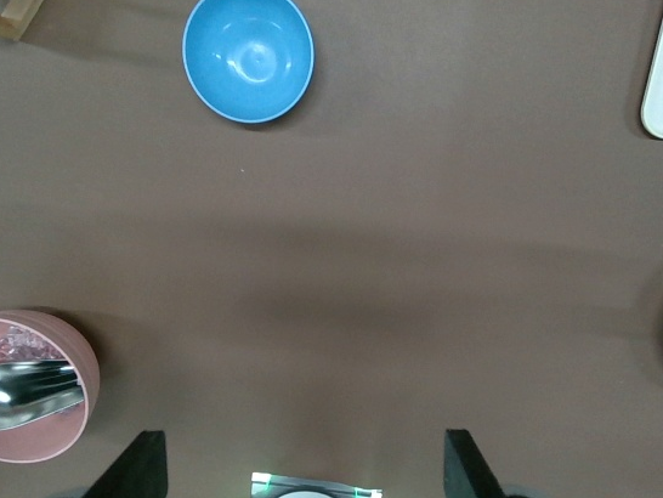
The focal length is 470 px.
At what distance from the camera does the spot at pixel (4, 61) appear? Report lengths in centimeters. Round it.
54 centimeters.
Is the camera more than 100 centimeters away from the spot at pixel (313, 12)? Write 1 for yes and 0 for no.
0
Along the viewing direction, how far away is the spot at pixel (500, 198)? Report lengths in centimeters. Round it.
56 centimeters.
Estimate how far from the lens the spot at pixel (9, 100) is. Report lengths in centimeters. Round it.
55 centimeters.
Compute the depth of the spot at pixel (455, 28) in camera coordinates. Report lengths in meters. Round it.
0.52 meters.
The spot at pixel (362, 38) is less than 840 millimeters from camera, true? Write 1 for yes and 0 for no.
1
